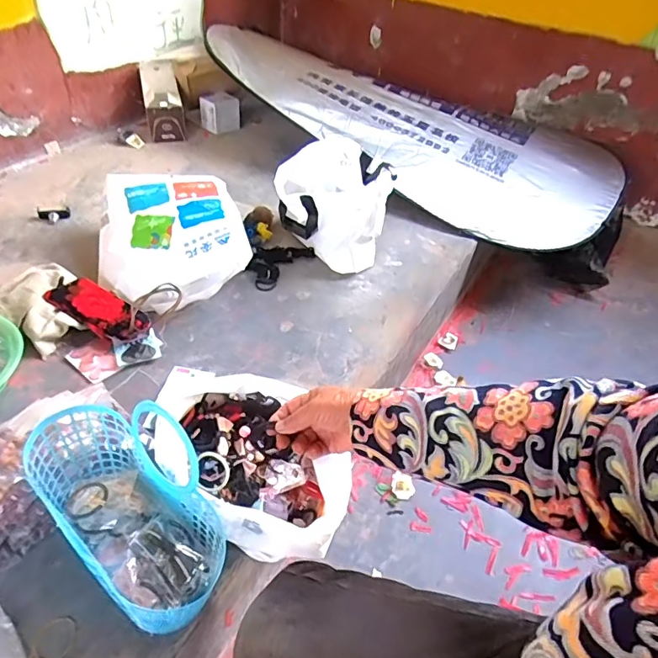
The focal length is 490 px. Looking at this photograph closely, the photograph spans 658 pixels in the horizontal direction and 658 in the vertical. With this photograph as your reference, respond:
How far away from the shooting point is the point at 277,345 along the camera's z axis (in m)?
0.95

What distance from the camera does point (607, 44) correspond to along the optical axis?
1604 mm

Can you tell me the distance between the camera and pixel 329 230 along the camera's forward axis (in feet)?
3.66

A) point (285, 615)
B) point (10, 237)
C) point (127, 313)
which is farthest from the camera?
point (10, 237)

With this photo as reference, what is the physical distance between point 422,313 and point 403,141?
73.7cm

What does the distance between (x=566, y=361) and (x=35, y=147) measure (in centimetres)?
163.6

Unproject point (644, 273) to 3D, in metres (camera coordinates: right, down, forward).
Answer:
(1.019, -0.178, 1.573)

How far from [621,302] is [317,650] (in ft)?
4.75

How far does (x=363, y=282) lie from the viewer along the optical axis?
3.654 feet

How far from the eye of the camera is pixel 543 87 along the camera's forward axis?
5.805 ft

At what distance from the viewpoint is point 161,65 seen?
163.5 centimetres

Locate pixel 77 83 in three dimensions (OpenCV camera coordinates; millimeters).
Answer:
(-760, -742, 1475)

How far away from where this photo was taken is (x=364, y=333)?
99.9cm

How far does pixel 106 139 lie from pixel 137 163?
0.24 m

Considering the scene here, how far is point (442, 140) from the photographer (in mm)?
1562

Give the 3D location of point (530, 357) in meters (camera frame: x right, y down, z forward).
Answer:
(0.544, 0.076, 1.315)

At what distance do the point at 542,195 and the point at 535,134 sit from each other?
13.39 inches

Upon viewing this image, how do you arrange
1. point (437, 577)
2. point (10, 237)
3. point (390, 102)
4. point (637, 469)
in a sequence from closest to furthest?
point (637, 469) < point (437, 577) < point (10, 237) < point (390, 102)

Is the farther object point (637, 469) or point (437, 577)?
point (437, 577)

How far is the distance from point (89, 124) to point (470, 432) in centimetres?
162.0

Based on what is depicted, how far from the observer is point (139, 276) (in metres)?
1.00

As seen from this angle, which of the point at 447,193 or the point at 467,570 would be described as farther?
the point at 447,193

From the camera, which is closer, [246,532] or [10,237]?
[246,532]
